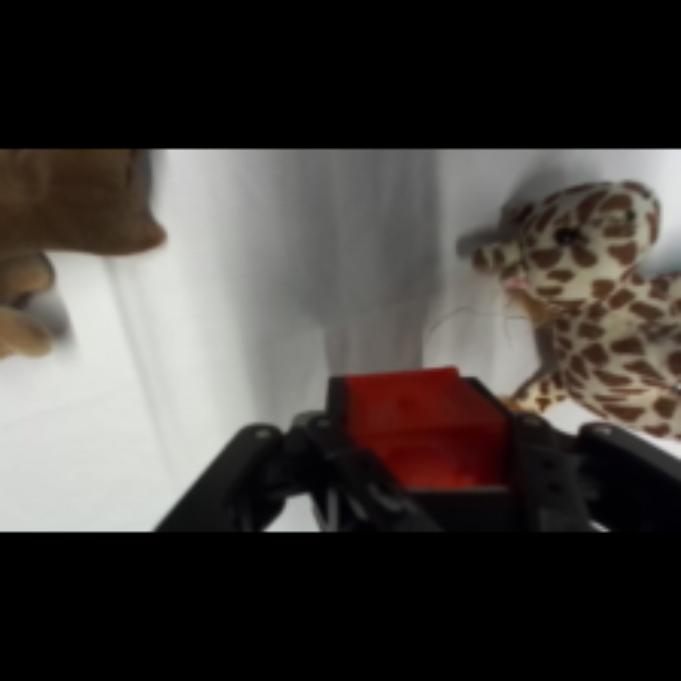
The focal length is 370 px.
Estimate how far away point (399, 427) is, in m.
0.115
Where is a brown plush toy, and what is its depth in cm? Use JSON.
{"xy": [92, 202], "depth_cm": 16.4}
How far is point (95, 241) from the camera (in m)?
0.180
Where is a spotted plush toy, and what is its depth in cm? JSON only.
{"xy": [576, 253], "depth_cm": 16.3}
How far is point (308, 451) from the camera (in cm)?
10.9
